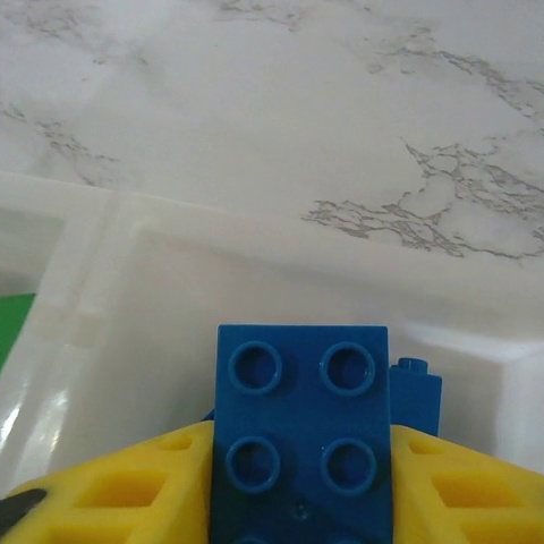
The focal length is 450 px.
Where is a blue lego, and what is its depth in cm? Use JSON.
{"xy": [303, 475], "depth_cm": 7.9}
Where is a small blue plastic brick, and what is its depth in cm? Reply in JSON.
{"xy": [416, 390], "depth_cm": 13.1}
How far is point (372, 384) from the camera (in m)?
0.08
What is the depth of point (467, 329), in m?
0.12
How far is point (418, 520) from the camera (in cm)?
6.2
